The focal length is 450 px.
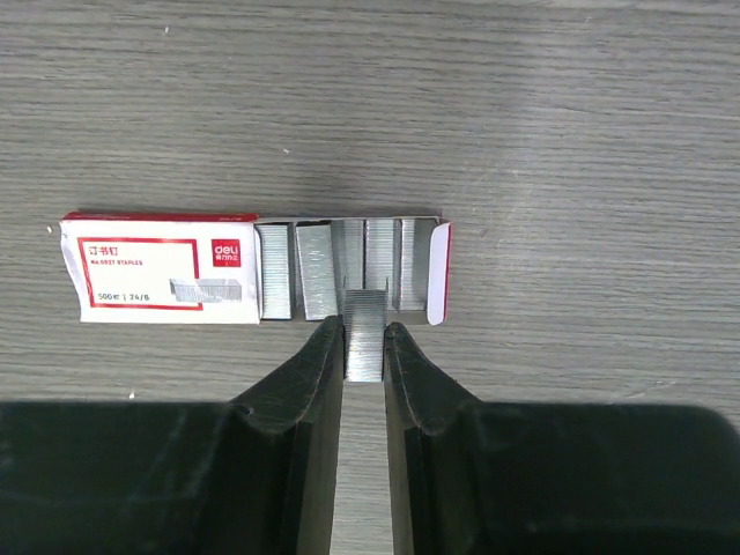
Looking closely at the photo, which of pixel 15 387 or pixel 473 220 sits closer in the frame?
pixel 473 220

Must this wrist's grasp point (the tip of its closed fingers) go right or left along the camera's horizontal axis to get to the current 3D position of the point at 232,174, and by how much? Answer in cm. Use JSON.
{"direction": "left", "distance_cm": 4.6}

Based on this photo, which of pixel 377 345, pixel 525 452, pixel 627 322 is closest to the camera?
pixel 525 452

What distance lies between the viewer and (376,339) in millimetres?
135

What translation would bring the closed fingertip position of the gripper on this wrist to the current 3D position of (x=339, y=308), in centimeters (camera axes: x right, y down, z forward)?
(-0.9, -0.6, 2.2)

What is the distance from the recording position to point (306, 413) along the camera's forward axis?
0.245 ft

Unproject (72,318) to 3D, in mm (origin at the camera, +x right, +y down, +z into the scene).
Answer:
(-119, 17, 179)

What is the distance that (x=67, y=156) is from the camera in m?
0.159

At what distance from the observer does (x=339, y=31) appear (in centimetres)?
14.6

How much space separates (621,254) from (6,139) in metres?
0.226

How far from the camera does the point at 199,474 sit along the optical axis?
0.032 metres

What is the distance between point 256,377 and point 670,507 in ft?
0.568

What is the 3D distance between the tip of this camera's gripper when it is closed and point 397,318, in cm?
3.0

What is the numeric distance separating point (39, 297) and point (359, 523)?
6.65 inches

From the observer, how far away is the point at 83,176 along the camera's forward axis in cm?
16.1

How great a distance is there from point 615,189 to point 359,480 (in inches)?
6.35

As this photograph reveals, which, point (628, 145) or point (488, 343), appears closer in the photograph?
point (628, 145)

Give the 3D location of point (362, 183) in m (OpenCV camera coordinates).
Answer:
(-0.003, -0.033, 0.161)

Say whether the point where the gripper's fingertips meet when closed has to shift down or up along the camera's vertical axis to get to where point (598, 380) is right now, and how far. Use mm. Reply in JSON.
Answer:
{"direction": "down", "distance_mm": 25}

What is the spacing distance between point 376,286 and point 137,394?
0.371ft

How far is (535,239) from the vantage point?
0.550ft

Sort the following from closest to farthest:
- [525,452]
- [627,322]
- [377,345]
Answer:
[525,452] → [377,345] → [627,322]

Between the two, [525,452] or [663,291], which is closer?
[525,452]

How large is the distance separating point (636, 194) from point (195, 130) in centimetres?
15.8

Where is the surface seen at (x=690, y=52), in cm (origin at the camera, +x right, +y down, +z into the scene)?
(10.5, -7.4, 14.7)

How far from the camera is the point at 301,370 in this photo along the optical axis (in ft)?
0.326

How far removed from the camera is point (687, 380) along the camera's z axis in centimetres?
18.7
